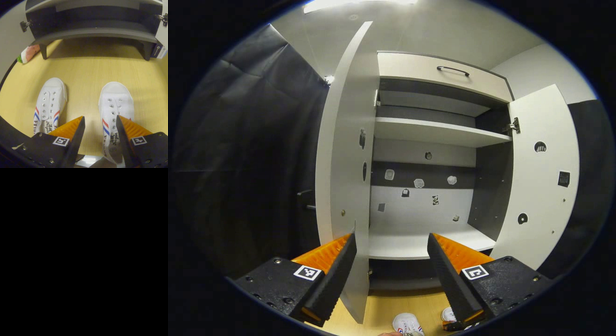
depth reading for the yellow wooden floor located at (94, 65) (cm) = 29.7
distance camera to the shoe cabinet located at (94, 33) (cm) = 21.4
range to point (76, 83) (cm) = 26.9
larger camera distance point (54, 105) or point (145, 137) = point (54, 105)
